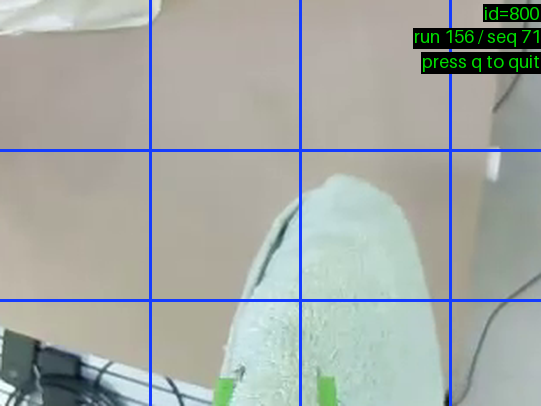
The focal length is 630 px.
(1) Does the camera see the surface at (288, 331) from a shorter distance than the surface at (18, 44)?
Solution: Yes.
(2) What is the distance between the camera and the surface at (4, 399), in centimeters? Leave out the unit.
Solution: 88.7
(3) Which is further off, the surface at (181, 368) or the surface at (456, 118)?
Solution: surface at (181, 368)
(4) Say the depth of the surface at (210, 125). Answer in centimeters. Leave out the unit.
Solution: 55.7
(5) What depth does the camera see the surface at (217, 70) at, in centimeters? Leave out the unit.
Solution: 54.8
